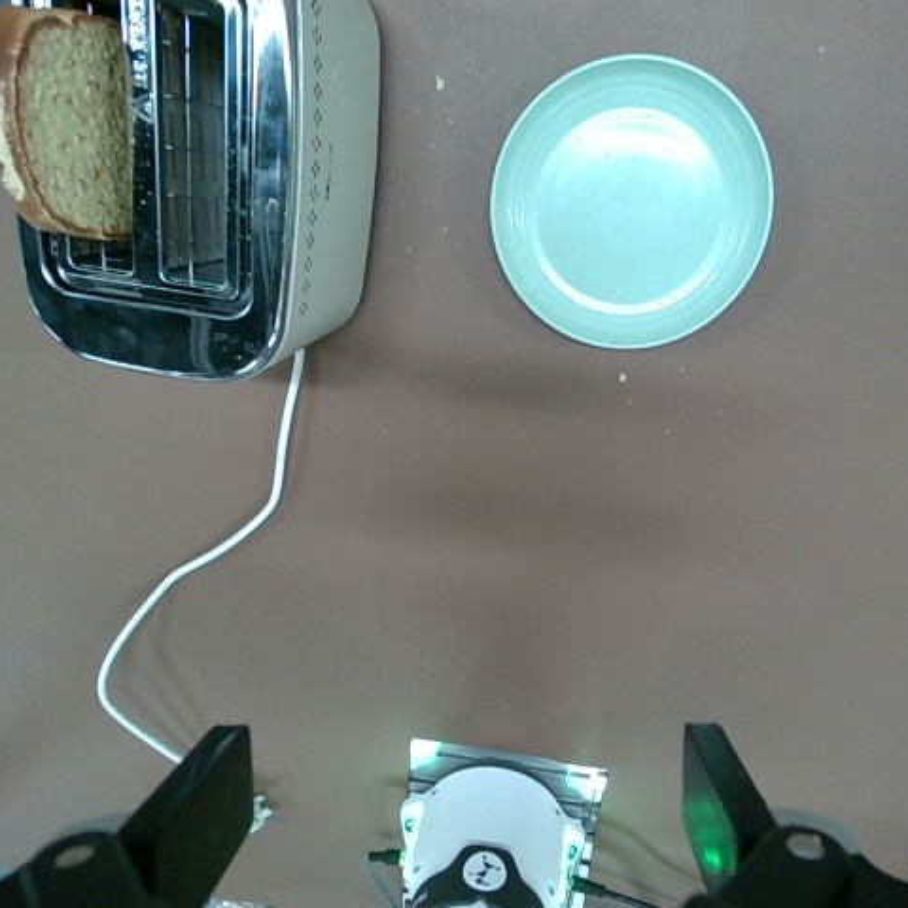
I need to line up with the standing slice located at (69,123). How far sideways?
Left by 21.1 cm
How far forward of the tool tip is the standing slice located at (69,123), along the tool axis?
21.2 cm
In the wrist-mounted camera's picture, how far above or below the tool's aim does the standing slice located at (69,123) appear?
Up by 21.1 cm
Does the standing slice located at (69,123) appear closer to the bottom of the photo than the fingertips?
No
